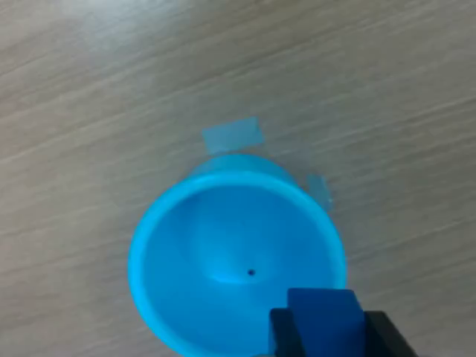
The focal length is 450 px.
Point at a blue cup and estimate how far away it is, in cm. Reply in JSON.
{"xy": [235, 236], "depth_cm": 27.7}
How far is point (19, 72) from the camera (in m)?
0.260
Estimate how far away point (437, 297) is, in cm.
29.0
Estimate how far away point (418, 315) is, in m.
0.294
